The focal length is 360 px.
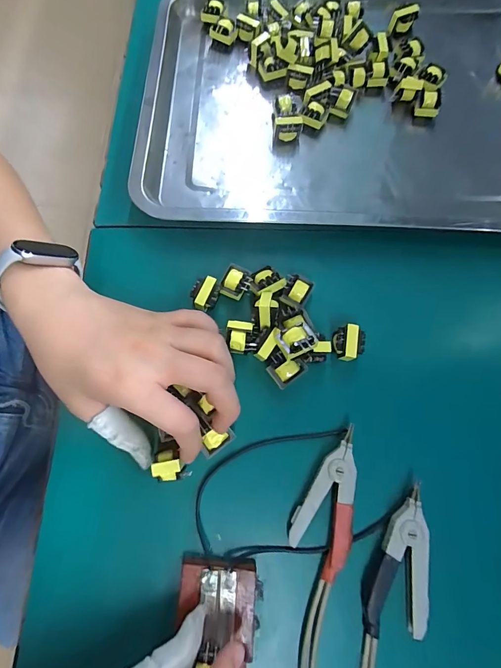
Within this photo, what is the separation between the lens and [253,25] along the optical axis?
34.0cm

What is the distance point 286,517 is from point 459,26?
1.592 feet

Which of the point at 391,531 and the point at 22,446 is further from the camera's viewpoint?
the point at 22,446

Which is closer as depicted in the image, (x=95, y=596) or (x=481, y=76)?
(x=95, y=596)

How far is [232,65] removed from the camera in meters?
0.352

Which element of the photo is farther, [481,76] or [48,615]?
[481,76]

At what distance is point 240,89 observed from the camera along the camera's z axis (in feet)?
1.125

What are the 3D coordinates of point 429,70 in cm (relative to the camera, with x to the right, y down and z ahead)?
(16.2, -24.3, 32.2)

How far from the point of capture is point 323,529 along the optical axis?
262 mm

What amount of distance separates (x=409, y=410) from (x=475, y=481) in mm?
76

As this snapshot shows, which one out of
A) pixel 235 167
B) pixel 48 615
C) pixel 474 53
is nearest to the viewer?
pixel 48 615

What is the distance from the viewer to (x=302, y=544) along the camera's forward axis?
10.33 inches

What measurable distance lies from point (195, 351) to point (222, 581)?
148 mm

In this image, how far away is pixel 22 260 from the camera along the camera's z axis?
0.758 feet

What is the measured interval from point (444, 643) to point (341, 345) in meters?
0.248

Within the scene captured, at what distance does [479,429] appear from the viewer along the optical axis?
14.16 inches

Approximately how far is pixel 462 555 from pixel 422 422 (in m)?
0.109

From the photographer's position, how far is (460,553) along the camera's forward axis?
344mm

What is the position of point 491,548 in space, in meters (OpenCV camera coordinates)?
(0.201, 0.177, 0.340)

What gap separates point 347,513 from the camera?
10.09 inches

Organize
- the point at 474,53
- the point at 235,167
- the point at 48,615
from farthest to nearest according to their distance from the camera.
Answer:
the point at 474,53, the point at 235,167, the point at 48,615

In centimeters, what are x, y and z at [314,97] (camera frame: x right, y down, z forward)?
(5.9, -22.2, 32.1)

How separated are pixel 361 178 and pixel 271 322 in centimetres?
16.2
